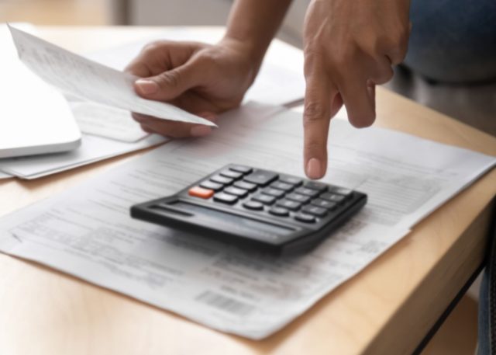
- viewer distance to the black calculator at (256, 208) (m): 0.740
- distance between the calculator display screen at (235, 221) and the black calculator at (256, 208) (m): 0.021
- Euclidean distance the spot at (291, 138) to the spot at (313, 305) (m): 0.258
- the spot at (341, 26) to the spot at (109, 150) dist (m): 0.209
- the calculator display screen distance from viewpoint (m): 0.727
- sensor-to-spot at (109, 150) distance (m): 0.884
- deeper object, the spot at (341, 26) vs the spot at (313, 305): spot at (341, 26)
